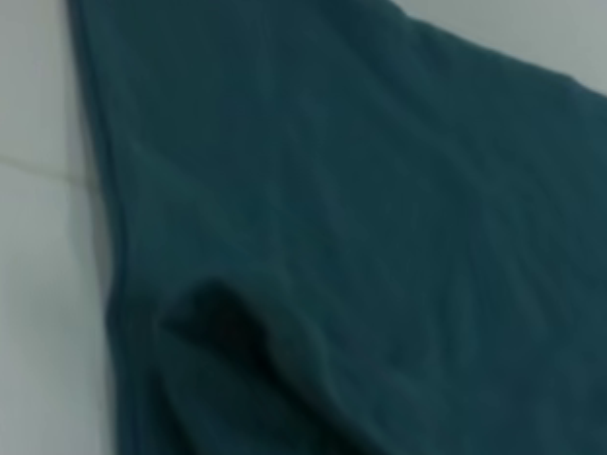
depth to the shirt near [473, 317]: 392 mm
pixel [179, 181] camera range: 357 mm
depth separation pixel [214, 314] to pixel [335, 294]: 49 mm
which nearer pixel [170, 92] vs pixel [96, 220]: pixel [96, 220]
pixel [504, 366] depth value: 379 mm
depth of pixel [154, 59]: 401 mm
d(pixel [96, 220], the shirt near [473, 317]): 134 mm
